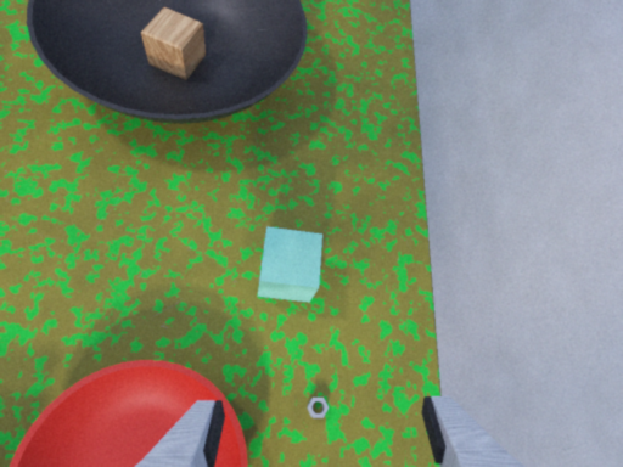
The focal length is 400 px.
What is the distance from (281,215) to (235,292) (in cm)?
5.8

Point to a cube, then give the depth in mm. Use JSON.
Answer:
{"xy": [290, 264], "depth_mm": 210}

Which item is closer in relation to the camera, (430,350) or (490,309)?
(430,350)

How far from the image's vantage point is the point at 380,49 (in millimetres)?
333

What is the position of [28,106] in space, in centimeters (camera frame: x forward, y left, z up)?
(25.7, 18.4, 8.3)

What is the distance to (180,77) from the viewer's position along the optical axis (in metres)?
0.279

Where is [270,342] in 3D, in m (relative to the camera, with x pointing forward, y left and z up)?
(0.222, 0.023, -0.061)

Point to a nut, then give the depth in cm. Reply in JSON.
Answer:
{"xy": [324, 406], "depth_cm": 20.9}

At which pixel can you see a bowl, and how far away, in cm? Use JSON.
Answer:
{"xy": [127, 74], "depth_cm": 27.4}

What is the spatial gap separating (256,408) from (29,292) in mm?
136

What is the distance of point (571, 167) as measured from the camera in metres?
0.618

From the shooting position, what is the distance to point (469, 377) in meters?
0.831

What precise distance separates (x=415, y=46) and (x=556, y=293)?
1.086 metres

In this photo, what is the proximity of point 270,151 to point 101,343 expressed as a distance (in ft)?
0.511

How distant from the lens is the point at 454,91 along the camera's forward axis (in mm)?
1053

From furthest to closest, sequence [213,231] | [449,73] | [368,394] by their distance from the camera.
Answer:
[449,73] → [213,231] → [368,394]

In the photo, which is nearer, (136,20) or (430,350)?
(430,350)

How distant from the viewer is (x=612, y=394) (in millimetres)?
505

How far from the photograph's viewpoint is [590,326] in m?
0.549

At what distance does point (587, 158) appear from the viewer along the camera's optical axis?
0.589 metres
